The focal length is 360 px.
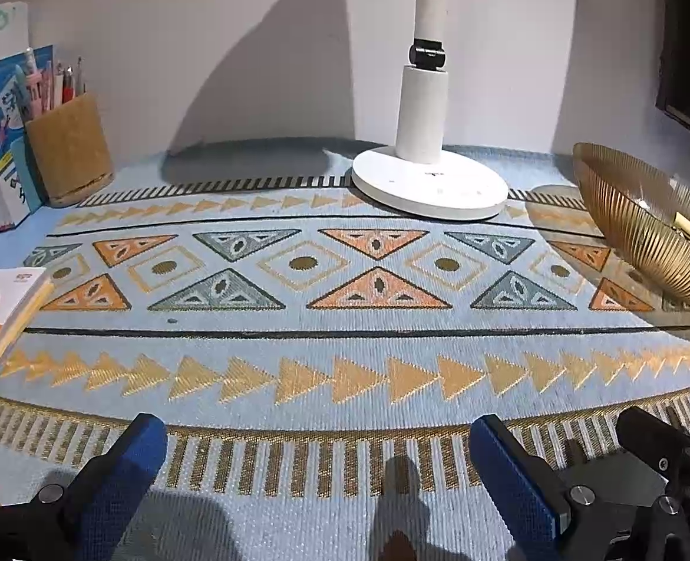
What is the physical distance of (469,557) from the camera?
10.2cm

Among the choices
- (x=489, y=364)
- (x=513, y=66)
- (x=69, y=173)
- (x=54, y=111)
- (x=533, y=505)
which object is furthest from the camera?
(x=513, y=66)

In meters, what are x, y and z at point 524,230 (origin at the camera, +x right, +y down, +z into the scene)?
(0.164, -0.048, 0.300)

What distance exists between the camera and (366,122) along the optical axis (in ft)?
1.353

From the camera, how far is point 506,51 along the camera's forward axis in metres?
0.346

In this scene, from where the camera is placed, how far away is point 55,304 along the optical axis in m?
0.200

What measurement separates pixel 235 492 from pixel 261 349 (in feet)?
0.254

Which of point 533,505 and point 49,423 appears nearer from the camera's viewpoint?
point 533,505

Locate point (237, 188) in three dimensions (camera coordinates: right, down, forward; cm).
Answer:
(-10.5, -9.3, 34.0)

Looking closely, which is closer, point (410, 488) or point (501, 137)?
point (410, 488)

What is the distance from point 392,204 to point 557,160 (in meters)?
0.309

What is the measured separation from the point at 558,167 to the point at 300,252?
0.402 m

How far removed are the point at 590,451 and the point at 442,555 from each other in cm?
9.4

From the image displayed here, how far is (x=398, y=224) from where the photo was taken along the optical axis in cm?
29.1

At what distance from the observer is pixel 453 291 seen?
0.227 meters

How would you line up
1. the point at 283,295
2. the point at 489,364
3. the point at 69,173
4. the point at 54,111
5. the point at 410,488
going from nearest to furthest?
1. the point at 410,488
2. the point at 489,364
3. the point at 283,295
4. the point at 54,111
5. the point at 69,173

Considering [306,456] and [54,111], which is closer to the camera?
[306,456]

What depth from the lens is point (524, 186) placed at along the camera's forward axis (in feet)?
1.265

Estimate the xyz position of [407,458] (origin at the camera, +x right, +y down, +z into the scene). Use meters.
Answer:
(0.028, 0.074, 0.138)

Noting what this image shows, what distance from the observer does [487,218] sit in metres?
0.310

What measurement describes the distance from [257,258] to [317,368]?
0.104 metres

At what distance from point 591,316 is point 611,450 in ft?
0.350

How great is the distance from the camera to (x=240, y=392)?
160 millimetres
